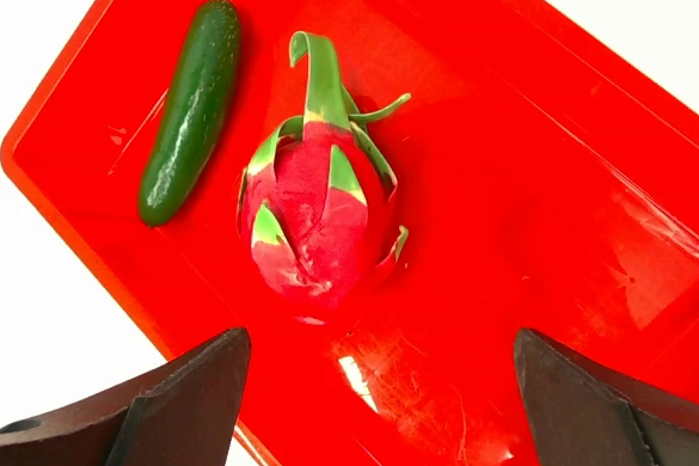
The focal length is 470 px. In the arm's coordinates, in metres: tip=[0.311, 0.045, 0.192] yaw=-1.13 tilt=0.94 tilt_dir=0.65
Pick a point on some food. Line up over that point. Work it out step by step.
Food: at (206, 71)
Where the gripper would land: (453, 316)
Offset right in the image ≈ -0.162 m
Offset up in the image ≈ 0.173 m
Image right, in the arm's axes = (cos(yaw), sin(yaw)) = (cos(-1.13), sin(-1.13)) = (0.427, -0.904)
Image up, in the arm's axes = (-sin(yaw), cos(yaw)) = (0.904, 0.427)
Move = offset right × image right + offset up × image up = -0.162 × (0.427, -0.904) + 0.173 × (0.904, 0.427) = (0.087, 0.220) m
Goal = tip + move = (0.311, 0.045) + (0.087, 0.220) = (0.398, 0.265) m
Length of the move = √(0.087² + 0.220²) = 0.237 m
Lined up before the move (within 0.02 m)? 0.237 ≥ 0.02, so no
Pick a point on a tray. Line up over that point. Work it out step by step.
Tray: at (575, 208)
Where the gripper would land: (453, 316)
Offset right in the image ≈ 0.079 m
Offset up in the image ≈ 0.069 m
Image right, in the arm's axes = (cos(yaw), sin(yaw)) = (cos(-1.13), sin(-1.13)) = (0.427, -0.904)
Image up, in the arm's axes = (-sin(yaw), cos(yaw)) = (0.904, 0.427)
Move = offset right × image right + offset up × image up = 0.079 × (0.427, -0.904) + 0.069 × (0.904, 0.427) = (0.096, -0.042) m
Goal = tip + move = (0.311, 0.045) + (0.096, -0.042) = (0.407, 0.003) m
Length of the move = √(0.096² + (-0.042)²) = 0.105 m
Lined up before the move (within 0.02 m)? 0.105 ≥ 0.02, so no
